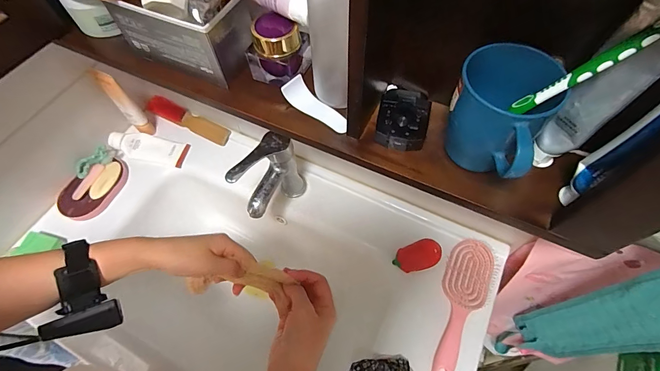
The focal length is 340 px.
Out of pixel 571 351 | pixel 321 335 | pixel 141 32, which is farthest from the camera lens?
pixel 571 351

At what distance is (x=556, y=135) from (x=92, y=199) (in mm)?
757

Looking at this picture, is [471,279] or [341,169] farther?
[341,169]

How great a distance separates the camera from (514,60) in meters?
0.298

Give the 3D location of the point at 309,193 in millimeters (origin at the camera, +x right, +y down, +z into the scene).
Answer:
(-40, 15, 666)

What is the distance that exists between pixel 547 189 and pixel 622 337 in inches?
11.36

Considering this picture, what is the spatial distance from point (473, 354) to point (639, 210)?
1.205ft

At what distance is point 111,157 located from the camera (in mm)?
686

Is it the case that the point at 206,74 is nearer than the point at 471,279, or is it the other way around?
the point at 206,74

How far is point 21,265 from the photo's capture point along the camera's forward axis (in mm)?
327

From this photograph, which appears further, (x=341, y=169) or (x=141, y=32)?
(x=341, y=169)

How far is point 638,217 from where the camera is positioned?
26.2cm

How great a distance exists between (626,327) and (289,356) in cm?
43.2

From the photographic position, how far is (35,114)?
59.1cm

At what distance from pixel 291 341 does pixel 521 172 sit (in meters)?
0.275

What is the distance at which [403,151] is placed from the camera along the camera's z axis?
366 millimetres

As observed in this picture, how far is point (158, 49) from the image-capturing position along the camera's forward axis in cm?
42.0

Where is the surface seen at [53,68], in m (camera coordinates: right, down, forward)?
(-0.462, -0.196, 0.567)

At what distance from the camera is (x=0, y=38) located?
1.392 feet

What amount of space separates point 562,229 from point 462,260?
0.289 metres

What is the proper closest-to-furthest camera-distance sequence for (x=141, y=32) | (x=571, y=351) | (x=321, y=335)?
(x=321, y=335)
(x=141, y=32)
(x=571, y=351)

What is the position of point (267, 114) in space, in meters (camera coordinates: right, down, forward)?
(-0.074, -0.085, 0.403)

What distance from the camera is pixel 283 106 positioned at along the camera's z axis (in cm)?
40.7
